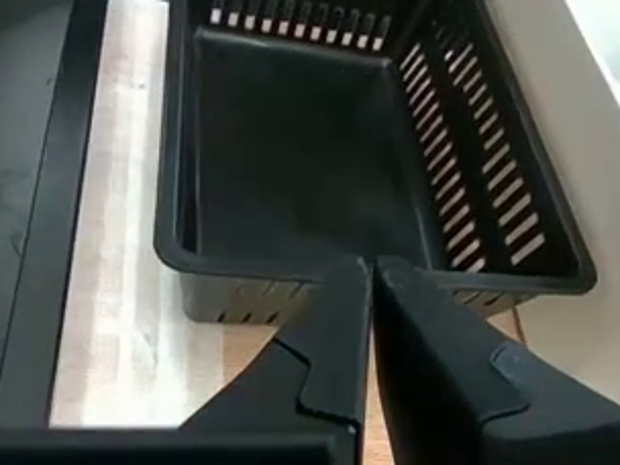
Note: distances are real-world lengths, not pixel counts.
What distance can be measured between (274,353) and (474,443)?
0.02m

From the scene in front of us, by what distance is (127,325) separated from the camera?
0.18m

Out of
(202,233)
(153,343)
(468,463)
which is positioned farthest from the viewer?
(202,233)

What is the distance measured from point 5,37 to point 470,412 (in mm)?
450

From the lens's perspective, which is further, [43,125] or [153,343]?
[43,125]

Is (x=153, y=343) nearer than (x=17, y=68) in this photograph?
Yes

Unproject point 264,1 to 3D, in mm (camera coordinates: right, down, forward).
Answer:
(-18, -93, 262)

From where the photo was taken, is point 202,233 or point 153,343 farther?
point 202,233

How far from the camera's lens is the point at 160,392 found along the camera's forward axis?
0.584 ft

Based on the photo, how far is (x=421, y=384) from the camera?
0.08 m

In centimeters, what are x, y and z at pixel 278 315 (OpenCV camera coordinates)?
(-0.9, 2.3, 19.1)

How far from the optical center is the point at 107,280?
191 millimetres

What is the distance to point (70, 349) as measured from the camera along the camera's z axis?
0.581 ft

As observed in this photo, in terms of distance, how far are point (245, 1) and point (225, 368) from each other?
149 millimetres

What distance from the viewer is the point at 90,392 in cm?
17.3

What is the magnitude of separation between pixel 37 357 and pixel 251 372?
0.09 m

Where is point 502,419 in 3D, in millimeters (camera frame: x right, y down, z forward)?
(18, 17, 62)

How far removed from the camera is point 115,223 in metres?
0.20

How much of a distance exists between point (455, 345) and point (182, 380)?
0.12 meters

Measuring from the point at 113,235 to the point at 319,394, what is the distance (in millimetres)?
148

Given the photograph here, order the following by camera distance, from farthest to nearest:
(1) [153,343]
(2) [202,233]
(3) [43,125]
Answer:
(3) [43,125], (2) [202,233], (1) [153,343]

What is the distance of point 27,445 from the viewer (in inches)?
1.42

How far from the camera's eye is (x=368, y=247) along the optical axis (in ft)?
0.75
